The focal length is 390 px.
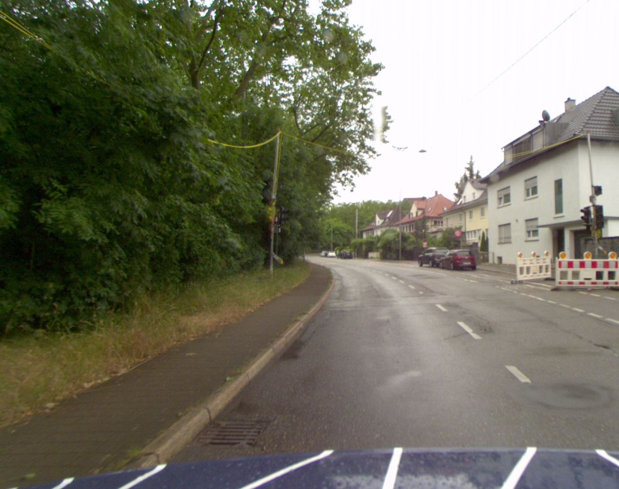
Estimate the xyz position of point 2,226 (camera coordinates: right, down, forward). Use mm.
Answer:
(-2911, -165, 4708)

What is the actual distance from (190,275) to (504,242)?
26483mm

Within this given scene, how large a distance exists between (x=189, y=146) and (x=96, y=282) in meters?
3.10

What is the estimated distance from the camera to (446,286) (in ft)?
53.2

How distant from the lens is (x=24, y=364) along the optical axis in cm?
528

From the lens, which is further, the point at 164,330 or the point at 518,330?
the point at 518,330

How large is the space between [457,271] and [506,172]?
374 inches

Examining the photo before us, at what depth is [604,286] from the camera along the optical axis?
1133cm

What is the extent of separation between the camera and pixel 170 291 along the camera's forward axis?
9550mm

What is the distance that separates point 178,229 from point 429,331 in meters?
7.08

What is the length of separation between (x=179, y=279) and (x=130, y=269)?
1.53 m

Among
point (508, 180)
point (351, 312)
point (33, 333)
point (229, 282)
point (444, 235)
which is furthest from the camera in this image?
point (444, 235)

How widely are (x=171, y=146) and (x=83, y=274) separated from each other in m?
2.61

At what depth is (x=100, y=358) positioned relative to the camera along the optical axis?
5.50 metres

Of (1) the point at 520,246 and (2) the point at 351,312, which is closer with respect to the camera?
(2) the point at 351,312

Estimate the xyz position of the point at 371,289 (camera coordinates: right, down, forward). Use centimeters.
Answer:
(267, 187, 1624)

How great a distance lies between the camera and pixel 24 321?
6199 mm

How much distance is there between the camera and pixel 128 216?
5619 millimetres

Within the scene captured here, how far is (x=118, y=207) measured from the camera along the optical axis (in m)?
5.52

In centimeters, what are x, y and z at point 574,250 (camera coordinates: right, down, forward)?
(1500, 30, 1965)

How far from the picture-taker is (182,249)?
34.7 ft

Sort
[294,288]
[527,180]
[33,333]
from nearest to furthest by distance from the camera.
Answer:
[33,333], [294,288], [527,180]
